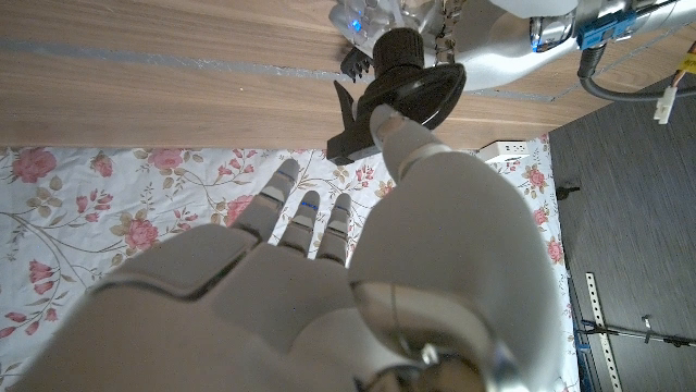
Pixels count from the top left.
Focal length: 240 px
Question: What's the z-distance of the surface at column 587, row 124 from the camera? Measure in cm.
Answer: 163.8 centimetres

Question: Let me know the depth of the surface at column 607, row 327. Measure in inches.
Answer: 60.5 inches

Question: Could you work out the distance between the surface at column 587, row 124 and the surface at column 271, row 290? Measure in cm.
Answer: 231.5 centimetres

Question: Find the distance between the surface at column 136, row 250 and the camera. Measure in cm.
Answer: 48.5 centimetres

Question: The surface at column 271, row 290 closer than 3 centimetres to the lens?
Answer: No

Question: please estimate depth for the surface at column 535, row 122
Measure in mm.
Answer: 671 millimetres

